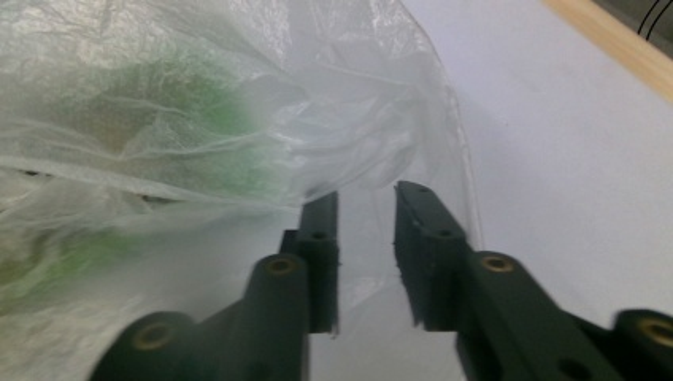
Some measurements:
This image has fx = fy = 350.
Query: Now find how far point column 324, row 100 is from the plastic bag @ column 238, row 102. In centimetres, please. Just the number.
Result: 5
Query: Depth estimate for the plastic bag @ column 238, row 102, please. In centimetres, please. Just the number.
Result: 19
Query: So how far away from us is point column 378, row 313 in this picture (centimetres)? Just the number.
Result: 17
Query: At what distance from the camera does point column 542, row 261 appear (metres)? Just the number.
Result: 0.18
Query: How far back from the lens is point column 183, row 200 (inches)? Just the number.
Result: 7
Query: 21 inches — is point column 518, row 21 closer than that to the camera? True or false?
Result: true
